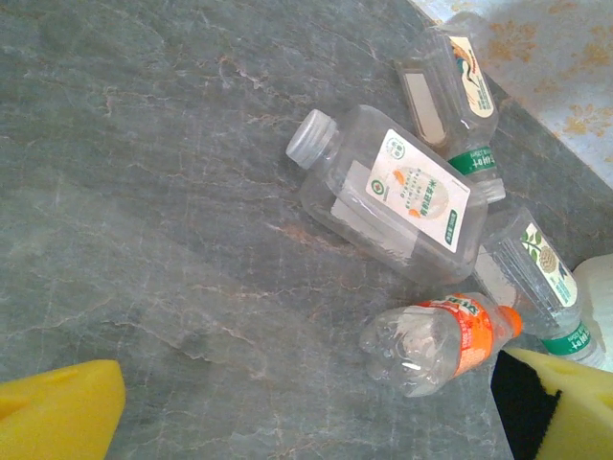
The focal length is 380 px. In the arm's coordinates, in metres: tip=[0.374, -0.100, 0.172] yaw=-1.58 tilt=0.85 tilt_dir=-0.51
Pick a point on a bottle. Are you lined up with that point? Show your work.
Bottle: pixel (420, 345)
Spot straight below the gripper: (184, 350)
Offset right in the image ≈ 0.133 m
Offset up in the image ≈ 0.002 m
Image right, in the arm's axes = (cos(yaw), sin(yaw)) = (cos(-1.58), sin(-1.58)) = (-0.009, -1.000)
Image up, in the arm's axes = (-sin(yaw), cos(yaw)) = (1.000, -0.009)
Move = offset right × image right + offset up × image up = 0.133 × (-0.009, -1.000) + 0.002 × (1.000, -0.009) = (0.001, -0.133) m
Target = tip + move = (0.374, -0.100) + (0.001, -0.133) = (0.375, -0.233) m
Length of the move = √(0.001² + (-0.133)²) = 0.133 m
Lined up (within 0.02 m)? 0.133 ≥ 0.02, so no
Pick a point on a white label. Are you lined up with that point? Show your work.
White label: pixel (407, 181)
Spot straight below the gripper: (184, 350)
Offset right in the image ≈ 0.141 m
Offset up in the image ≈ 0.116 m
Image right, in the arm's axes = (cos(yaw), sin(yaw)) = (cos(-1.58), sin(-1.58)) = (-0.009, -1.000)
Image up, in the arm's axes = (-sin(yaw), cos(yaw)) = (1.000, -0.009)
Move = offset right × image right + offset up × image up = 0.141 × (-0.009, -1.000) + 0.116 × (1.000, -0.009) = (0.115, -0.142) m
Target = tip + move = (0.374, -0.100) + (0.115, -0.142) = (0.489, -0.242) m
Length of the move = √(0.115² + (-0.142)²) = 0.183 m
Lined up (within 0.02 m)? 0.183 ≥ 0.02, so no
